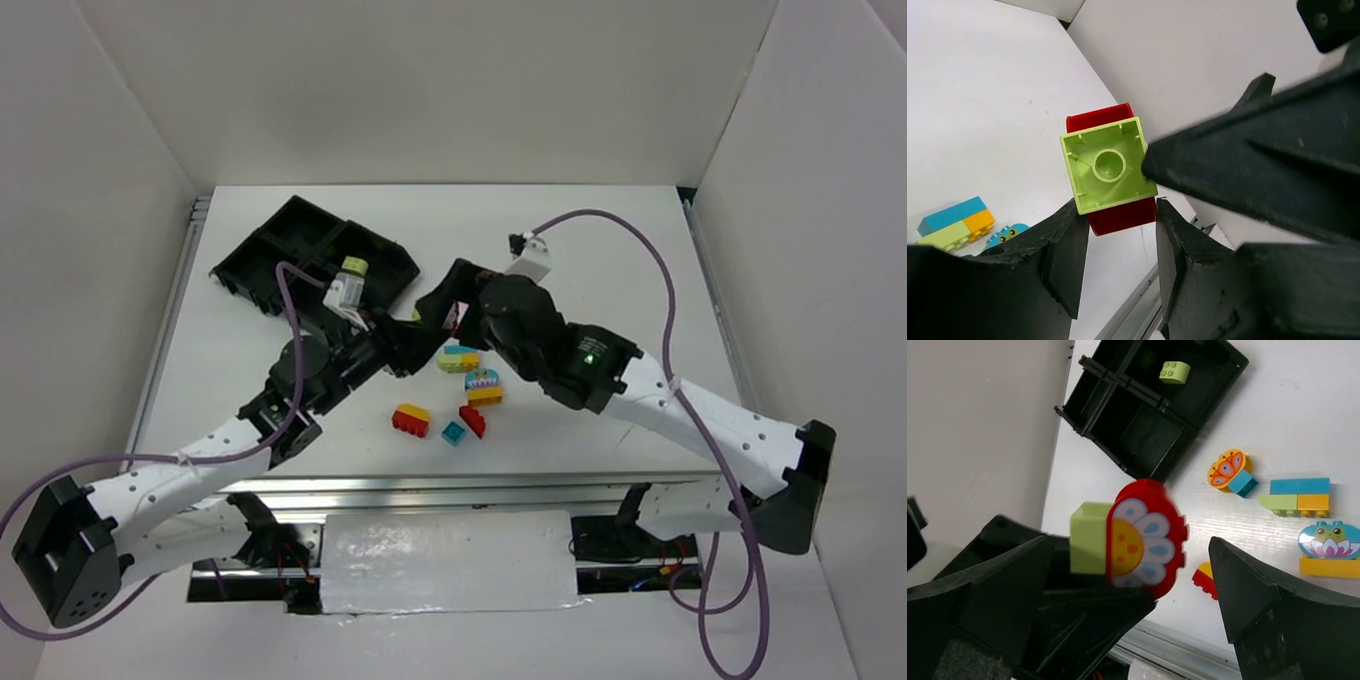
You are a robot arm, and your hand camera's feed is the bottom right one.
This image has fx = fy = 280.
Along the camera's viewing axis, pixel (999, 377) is 66 cm out.
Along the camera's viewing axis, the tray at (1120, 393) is 51 cm out.
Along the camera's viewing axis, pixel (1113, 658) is 50 cm out.
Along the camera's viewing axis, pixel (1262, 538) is 38 cm out.
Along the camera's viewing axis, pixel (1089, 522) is 14 cm out.
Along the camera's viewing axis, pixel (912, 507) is 17 cm out.
